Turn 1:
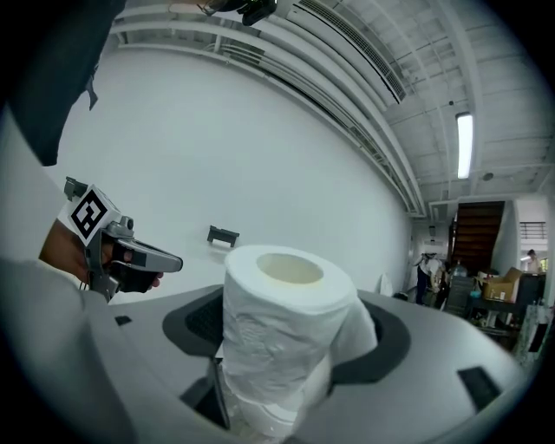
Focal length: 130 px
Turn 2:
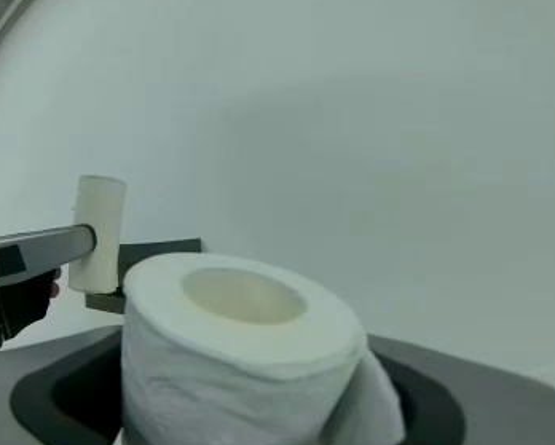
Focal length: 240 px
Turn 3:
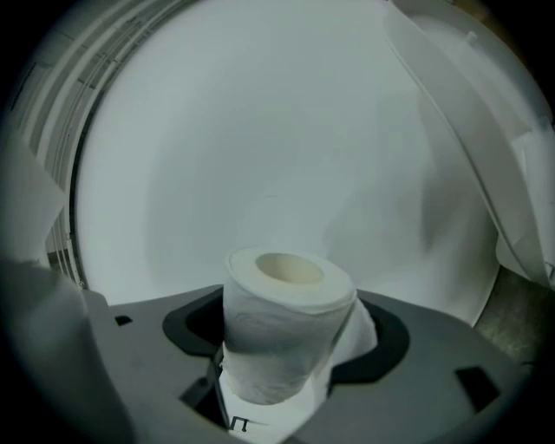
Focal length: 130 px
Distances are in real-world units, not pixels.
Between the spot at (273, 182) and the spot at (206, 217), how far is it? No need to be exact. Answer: 0.1 meters.
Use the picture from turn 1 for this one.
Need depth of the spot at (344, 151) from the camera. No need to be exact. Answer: 1.4 meters.
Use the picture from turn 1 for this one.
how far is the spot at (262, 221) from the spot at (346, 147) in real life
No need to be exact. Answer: 1.4 meters.
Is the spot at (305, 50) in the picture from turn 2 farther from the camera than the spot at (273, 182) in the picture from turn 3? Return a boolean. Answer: True
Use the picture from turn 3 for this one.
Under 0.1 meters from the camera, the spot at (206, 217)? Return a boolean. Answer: False
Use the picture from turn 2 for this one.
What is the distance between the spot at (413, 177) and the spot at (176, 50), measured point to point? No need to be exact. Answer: 0.4 meters.
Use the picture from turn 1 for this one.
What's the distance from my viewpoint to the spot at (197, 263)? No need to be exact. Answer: 0.7 meters.
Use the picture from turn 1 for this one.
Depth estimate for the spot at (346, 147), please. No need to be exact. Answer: 1.4 meters.
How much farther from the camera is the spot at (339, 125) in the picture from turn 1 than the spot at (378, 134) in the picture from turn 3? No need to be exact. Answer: 1.1 meters.
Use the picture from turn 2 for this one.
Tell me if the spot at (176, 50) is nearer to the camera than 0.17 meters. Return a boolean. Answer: False
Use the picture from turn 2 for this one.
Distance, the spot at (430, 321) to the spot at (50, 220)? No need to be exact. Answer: 0.7 meters.
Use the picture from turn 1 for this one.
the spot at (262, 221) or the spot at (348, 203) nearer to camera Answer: The spot at (262, 221).
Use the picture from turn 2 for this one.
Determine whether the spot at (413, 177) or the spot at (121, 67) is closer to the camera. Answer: The spot at (413, 177).
